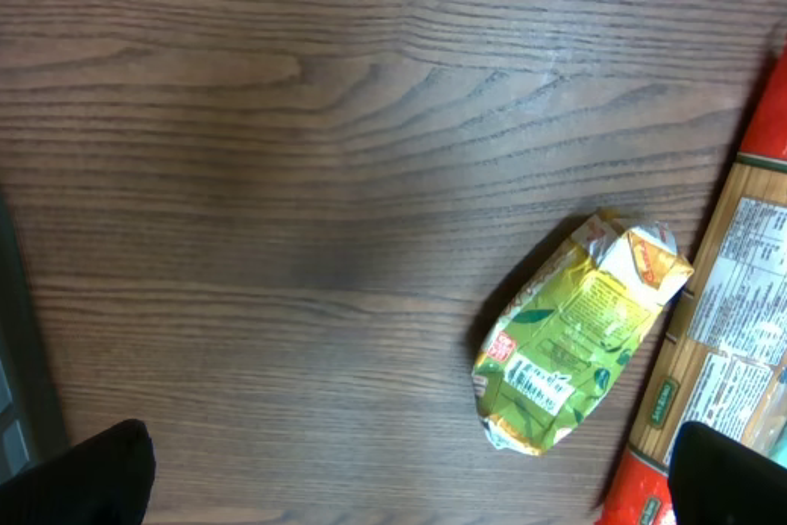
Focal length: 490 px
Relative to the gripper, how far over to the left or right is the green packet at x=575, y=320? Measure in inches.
3.4 inches right
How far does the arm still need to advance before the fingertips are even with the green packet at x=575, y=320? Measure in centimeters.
roughly 13.9 centimeters
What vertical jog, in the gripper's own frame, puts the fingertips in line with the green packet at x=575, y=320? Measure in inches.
2.2 inches down
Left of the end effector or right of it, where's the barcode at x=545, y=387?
right
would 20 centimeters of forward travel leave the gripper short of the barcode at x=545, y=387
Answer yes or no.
no
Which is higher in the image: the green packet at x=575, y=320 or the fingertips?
the green packet at x=575, y=320
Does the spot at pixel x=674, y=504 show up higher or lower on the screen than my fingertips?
lower
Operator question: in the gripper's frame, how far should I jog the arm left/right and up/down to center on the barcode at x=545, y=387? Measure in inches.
3.0 inches right / 3.8 inches down
